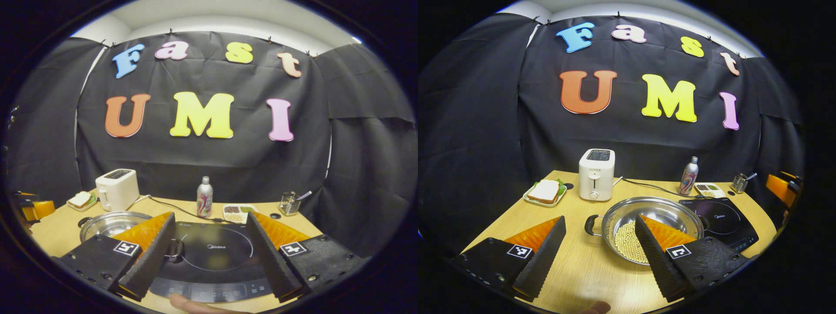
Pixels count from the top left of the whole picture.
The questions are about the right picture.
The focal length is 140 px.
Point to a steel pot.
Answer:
[654,216]

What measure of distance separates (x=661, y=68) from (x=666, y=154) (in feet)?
1.886

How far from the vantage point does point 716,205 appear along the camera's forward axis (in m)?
0.408

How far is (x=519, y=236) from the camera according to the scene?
0.073 meters

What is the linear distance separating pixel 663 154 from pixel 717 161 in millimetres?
405

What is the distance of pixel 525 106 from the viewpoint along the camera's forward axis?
0.575m

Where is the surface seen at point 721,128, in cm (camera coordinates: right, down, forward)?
(62.8, -20.5, 73.9)

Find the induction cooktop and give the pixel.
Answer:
(724,220)

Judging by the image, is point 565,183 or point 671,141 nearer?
point 565,183

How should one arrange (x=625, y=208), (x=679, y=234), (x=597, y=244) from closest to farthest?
(x=679, y=234), (x=597, y=244), (x=625, y=208)

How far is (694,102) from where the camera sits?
0.705 meters

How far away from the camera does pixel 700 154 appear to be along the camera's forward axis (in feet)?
2.575

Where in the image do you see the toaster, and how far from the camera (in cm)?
(596, 180), 42.9 cm

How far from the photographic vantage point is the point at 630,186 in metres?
0.599

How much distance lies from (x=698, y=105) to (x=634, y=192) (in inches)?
26.26

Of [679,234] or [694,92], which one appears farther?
[694,92]

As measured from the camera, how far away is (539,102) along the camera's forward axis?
1.927 ft

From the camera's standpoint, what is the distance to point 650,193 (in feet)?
1.839

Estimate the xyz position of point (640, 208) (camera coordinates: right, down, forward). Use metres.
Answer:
(0.043, 0.169, 0.382)

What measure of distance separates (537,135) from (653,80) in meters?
0.720
